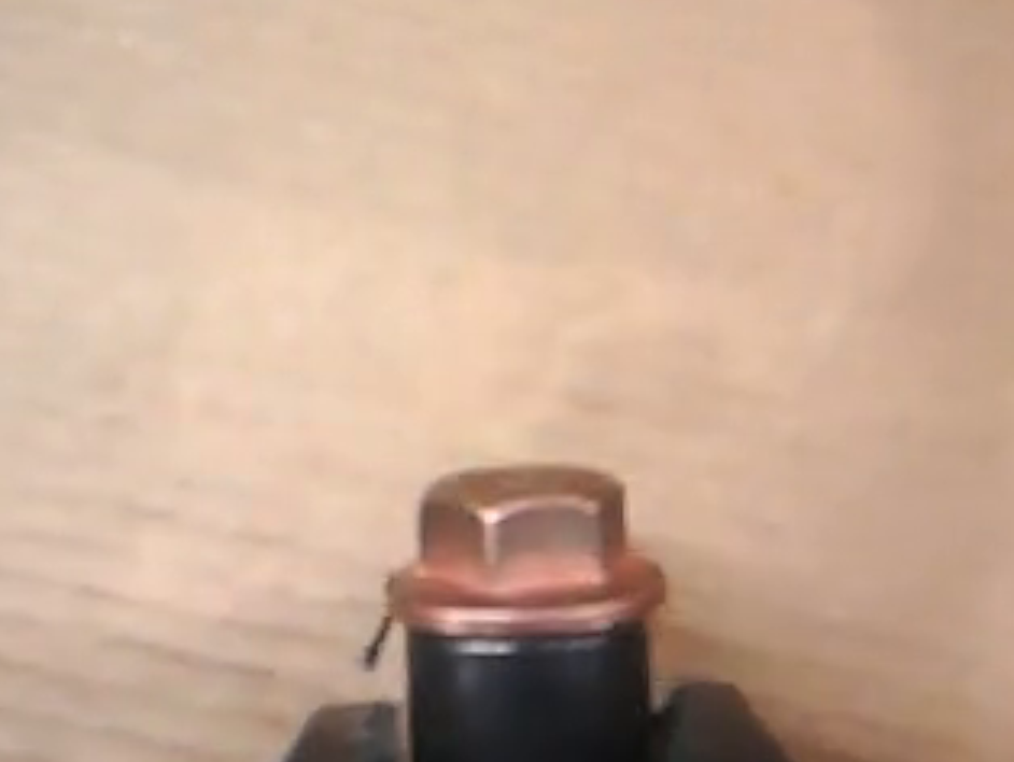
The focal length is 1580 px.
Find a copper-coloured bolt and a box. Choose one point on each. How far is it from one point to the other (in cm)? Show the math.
Copper-coloured bolt: pixel (521, 544), depth: about 10.5 cm
Box: pixel (98, 114), depth: about 14.3 cm
Offset in the image plane: about 5.1 cm
Depth offset = 14.3 - 10.5 = 3.8 cm
Total distance = sqrt(offset in the image plane^2 + depth offset^2) = sqrt(5.1^2 + 3.8^2) = 6.4 cm
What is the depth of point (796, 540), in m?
0.140
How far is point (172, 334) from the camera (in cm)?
14.1
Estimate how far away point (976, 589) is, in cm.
14.1
